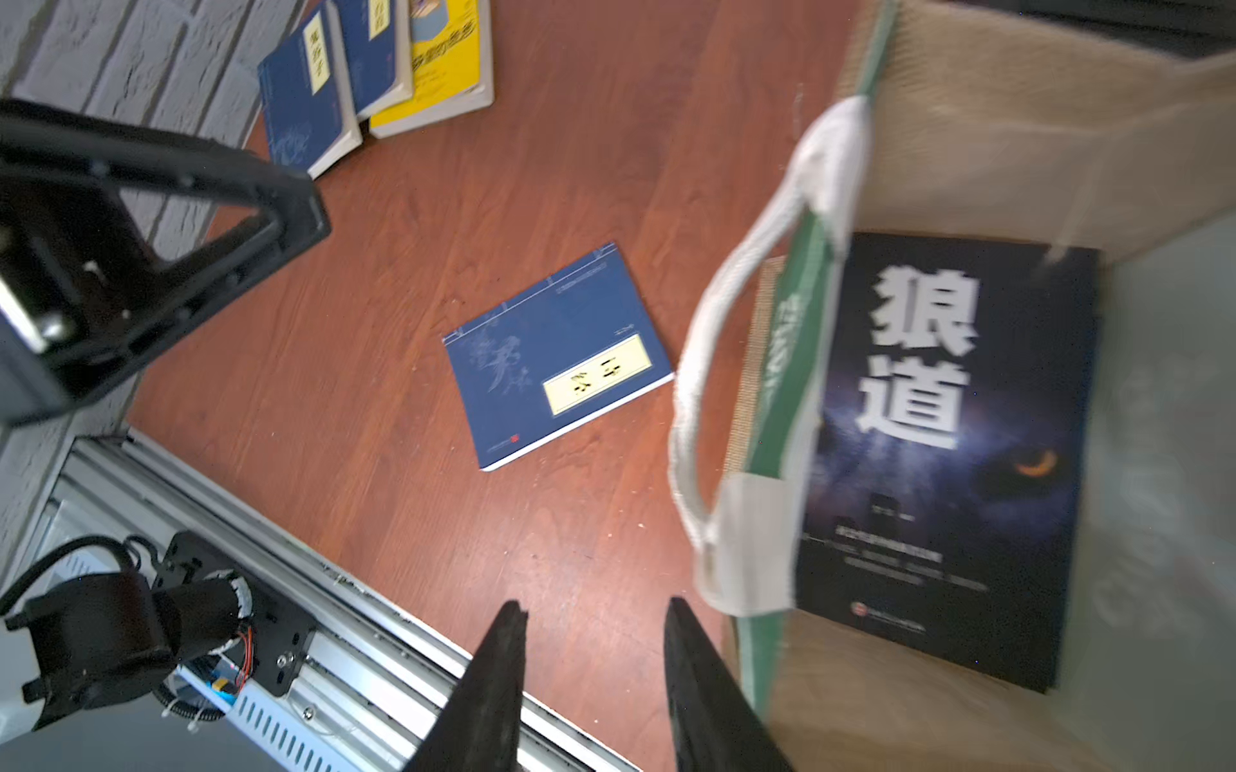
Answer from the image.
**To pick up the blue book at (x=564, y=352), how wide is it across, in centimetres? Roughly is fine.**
roughly 13 cm

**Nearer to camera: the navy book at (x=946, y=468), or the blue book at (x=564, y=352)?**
the navy book

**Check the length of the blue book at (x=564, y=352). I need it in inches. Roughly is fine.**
roughly 7 in

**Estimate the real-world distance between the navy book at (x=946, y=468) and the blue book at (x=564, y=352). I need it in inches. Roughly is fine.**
roughly 11 in

